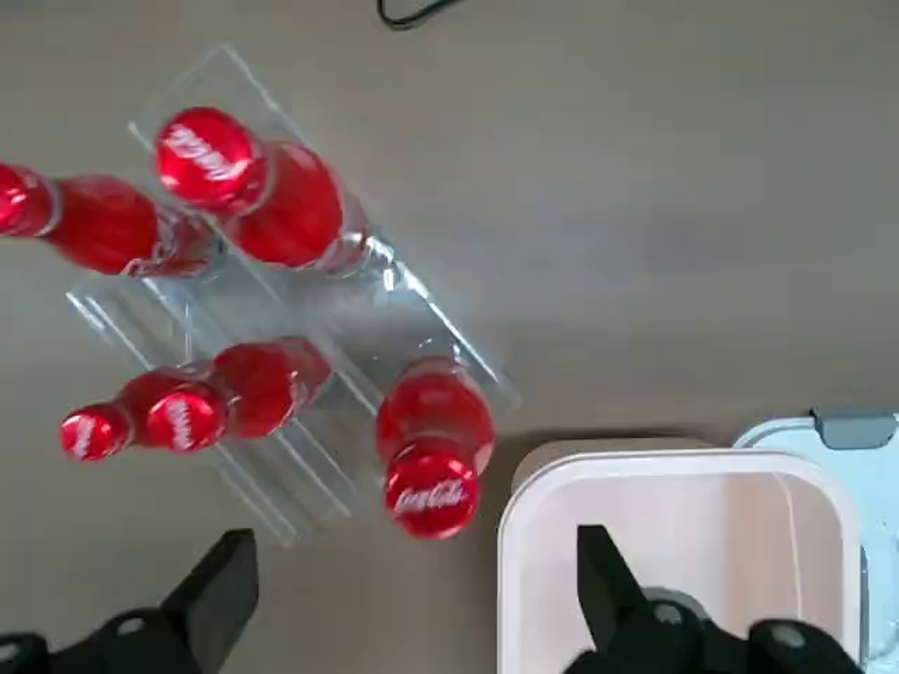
### Along the tool's pointing axis, how far past the tip is the slim red Coca-Cola bottle at x=94, y=431?
A: 7.0 cm
B: 12.1 cm
B: 12.1 cm

### Sideways move to line up with the slim red Coca-Cola bottle at x=94, y=431, please.
A: left by 17.5 cm
B: right by 17.5 cm
A: left by 17.5 cm

